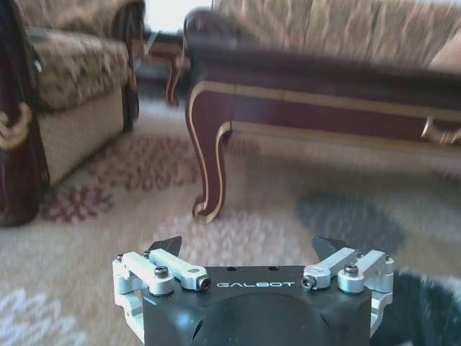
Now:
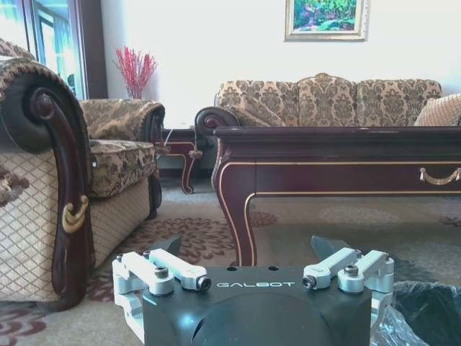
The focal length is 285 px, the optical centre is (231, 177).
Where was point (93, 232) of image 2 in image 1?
[44, 147]
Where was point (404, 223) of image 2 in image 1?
[390, 170]
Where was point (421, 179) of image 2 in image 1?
[423, 134]
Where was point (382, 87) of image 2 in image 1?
[409, 9]
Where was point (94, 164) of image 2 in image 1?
[39, 67]
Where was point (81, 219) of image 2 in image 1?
[22, 133]
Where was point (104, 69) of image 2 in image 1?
out of view
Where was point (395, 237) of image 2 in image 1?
[377, 184]
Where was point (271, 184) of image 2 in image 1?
[250, 117]
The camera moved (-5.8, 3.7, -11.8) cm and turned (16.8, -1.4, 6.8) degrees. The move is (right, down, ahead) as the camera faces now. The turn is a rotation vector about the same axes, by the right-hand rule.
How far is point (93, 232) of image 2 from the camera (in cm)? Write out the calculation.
Same point in image 1: (44, 147)
Lens distortion: small
Corrected for the turn = (44, 147) rotated by (-16.8, 1.4, -6.8) degrees = (52, 253)
Shift in x = 52 − 93 = -41 px
Pixels from centre = 52 − 231 = -179 px
Depth = (focal length × move right − pixels from centre × move ahead) / shift = (285 × (-5.8) − (-179) × (-11.8)) / (-41) = (-1653 − 2112.2) / (-41) = -3765.2 / (-41) = 91.8 cm
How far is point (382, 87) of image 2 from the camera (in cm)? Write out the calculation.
Same point in image 1: (409, 9)
Lens distortion: small
Corrected for the turn = (409, 9) rotated by (-16.8, 1.4, -6.8) degrees = (382, 89)
Shift in y = 89 − 87 = 2 px, too small to triangulate
Estimated depth ≈ 254.5 cm
